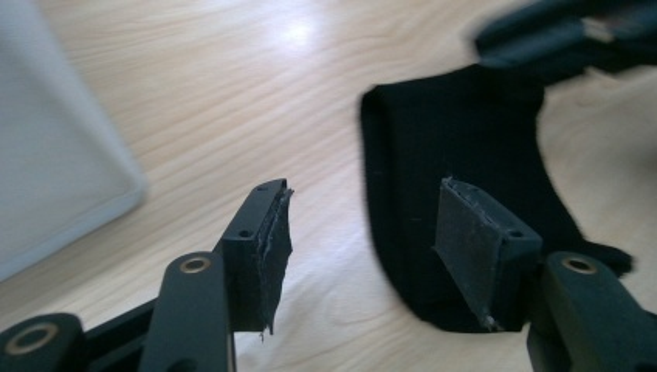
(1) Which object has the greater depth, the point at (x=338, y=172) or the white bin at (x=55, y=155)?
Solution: The point at (x=338, y=172)
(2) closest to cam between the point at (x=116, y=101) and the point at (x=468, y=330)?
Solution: The point at (x=468, y=330)
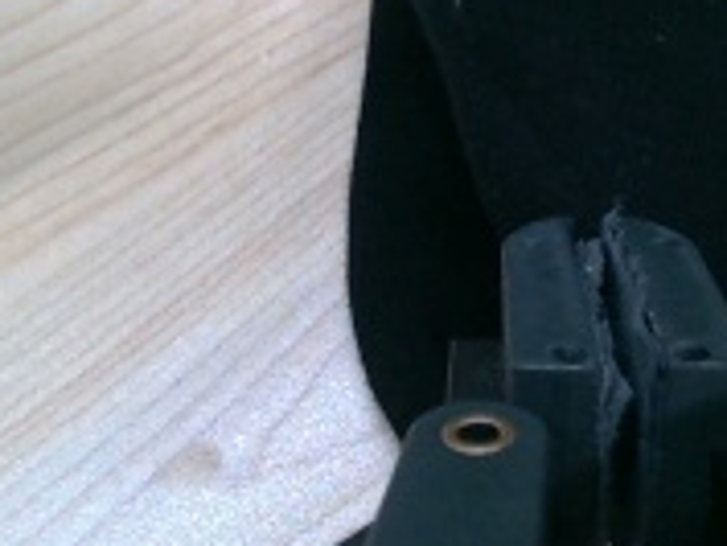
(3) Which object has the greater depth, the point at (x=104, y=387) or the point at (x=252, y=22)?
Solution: The point at (x=252, y=22)
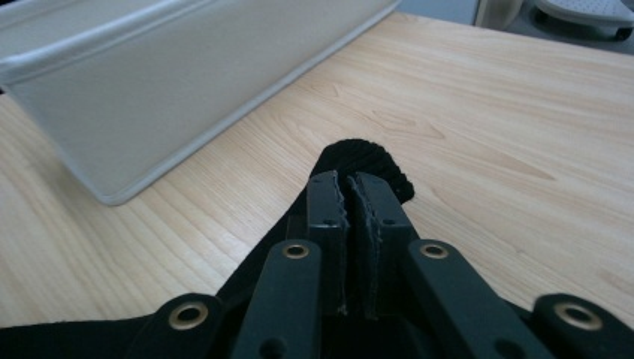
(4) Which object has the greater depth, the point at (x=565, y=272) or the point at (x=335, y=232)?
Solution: The point at (x=565, y=272)
